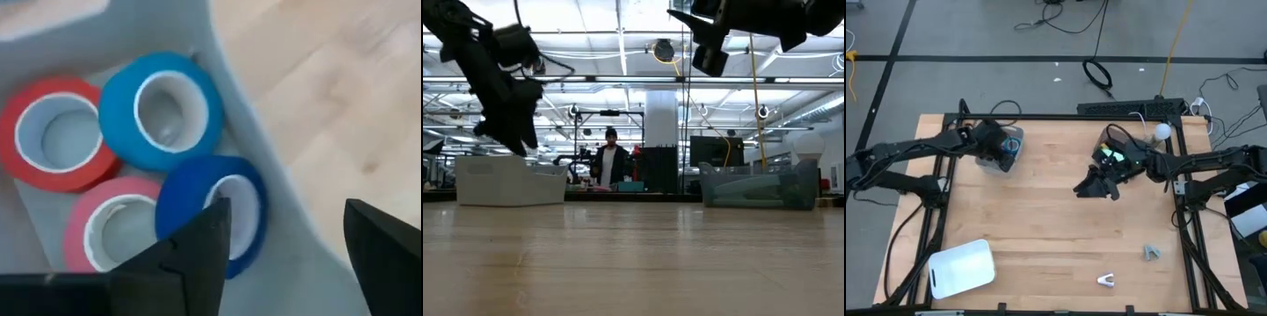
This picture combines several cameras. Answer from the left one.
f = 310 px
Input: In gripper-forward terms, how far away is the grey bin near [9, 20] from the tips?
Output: Approx. 0.052 meters.
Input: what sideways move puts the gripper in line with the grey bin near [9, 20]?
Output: Probably 0.122 meters left.
